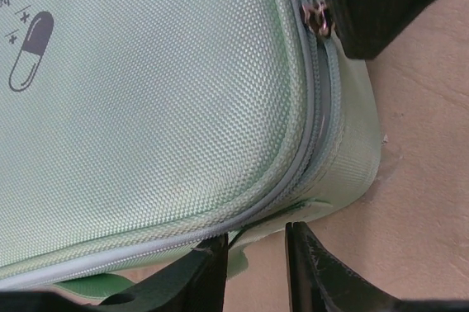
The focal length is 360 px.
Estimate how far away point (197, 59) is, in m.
0.13
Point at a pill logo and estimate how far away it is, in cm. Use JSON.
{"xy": [35, 43], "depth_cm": 16.7}
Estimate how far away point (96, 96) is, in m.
0.15
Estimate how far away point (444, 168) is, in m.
0.17
